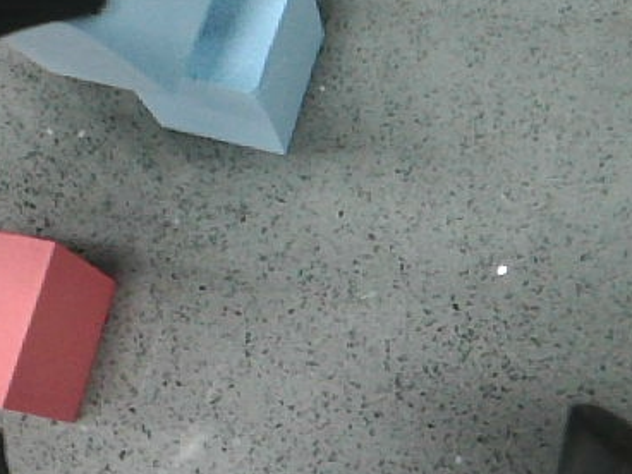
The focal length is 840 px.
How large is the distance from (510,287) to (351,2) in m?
0.147

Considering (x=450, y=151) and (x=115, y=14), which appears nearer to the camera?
(x=115, y=14)

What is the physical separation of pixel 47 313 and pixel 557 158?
209 mm

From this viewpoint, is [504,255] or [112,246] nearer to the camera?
[504,255]

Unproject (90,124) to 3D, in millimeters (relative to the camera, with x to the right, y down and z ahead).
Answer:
(-104, -52, 385)

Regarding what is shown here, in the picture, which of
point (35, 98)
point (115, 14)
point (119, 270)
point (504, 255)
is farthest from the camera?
point (35, 98)

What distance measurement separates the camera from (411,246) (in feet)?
1.134

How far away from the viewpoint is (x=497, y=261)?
1.111 feet

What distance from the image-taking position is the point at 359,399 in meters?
0.330

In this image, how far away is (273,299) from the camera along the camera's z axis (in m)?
0.347

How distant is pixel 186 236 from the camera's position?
0.361 metres

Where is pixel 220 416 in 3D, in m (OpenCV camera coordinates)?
(-0.038, 0.072, 0.336)

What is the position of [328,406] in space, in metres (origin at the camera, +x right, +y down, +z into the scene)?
(0.005, 0.066, 0.331)

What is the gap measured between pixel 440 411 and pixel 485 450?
0.070 ft

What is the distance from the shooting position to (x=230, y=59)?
31.2 cm

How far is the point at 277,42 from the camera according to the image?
1.045 feet

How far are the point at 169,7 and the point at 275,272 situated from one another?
4.78 inches

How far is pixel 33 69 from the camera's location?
0.399m

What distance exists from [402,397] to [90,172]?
170 mm

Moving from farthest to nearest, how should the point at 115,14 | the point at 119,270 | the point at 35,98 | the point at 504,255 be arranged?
1. the point at 35,98
2. the point at 119,270
3. the point at 504,255
4. the point at 115,14

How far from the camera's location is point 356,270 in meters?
0.346

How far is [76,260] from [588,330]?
7.74 inches

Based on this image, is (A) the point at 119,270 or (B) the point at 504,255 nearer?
(B) the point at 504,255
